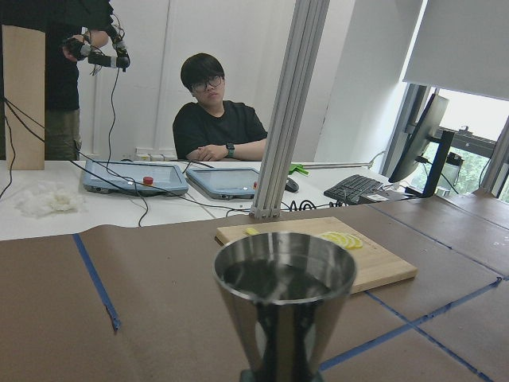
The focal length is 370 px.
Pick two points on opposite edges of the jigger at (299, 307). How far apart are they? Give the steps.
Actual size ≈ 5.1 cm
Endpoints: (227, 307), (340, 307)
Size in the image = 340 - 227 = 113 px
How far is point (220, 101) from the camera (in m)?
1.785
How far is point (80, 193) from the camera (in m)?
1.008
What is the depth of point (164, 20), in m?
2.383
